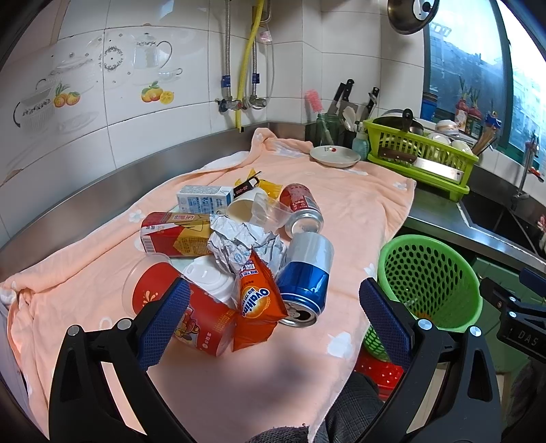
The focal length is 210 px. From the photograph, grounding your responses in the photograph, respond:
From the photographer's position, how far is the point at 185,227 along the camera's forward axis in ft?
0.937

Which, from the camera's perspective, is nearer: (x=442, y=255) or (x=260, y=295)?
(x=260, y=295)

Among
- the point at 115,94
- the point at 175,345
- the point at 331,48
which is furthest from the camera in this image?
the point at 331,48

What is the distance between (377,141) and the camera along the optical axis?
1.929 feet

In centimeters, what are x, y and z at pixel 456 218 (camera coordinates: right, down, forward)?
(51.4, -0.5, 43.6)

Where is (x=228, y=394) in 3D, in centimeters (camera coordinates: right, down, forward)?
(-4.7, 17.4, 15.4)

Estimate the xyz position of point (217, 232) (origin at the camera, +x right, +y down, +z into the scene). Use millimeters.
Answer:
(-72, 15, 255)

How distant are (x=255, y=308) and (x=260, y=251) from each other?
0.091 metres

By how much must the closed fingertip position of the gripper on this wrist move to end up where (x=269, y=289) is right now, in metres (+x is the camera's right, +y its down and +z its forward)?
(-0.005, 0.023, 0.041)

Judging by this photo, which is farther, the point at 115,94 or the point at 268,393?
the point at 115,94

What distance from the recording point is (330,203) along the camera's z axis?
46.6cm

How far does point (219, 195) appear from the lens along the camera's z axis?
1.194ft

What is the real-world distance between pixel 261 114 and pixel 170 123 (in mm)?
429

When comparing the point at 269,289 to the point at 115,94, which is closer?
the point at 269,289

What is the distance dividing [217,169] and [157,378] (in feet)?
1.701

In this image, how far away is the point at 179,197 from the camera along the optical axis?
37.1 cm

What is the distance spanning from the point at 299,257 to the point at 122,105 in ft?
1.589

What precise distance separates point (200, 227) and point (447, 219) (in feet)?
1.959

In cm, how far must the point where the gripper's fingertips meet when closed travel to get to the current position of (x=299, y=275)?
9.4

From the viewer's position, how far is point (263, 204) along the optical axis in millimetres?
359

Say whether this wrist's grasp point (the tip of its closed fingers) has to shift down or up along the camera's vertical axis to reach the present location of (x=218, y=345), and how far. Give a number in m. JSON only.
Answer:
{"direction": "down", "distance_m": 0.080}

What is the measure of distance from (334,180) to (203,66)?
512 mm

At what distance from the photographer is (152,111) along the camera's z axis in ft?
1.326

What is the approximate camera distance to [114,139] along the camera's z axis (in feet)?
1.129

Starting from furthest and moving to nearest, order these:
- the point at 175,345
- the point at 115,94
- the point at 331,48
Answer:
the point at 331,48
the point at 115,94
the point at 175,345

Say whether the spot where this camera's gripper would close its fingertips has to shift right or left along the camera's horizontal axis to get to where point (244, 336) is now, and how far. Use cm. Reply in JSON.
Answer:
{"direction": "left", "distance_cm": 2.9}

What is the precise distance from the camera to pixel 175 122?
1.564 feet
